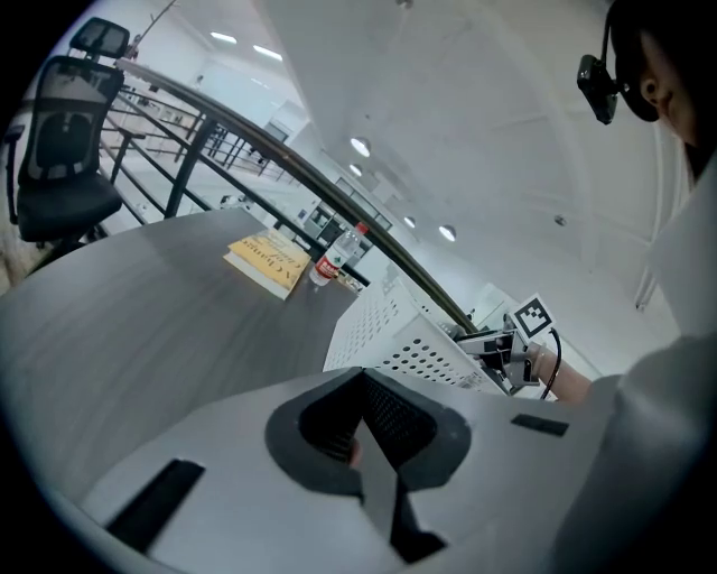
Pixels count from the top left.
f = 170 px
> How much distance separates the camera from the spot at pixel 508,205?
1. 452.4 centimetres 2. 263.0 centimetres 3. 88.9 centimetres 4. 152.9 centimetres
2.
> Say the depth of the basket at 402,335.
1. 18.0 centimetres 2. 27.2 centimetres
1.
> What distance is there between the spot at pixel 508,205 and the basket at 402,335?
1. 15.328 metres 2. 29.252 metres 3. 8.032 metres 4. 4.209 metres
4.
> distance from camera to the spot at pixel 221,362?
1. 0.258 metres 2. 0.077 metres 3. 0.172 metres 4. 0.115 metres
3.
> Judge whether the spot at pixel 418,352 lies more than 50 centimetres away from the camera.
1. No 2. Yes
1.
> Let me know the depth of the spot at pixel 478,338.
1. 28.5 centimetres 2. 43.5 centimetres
1.
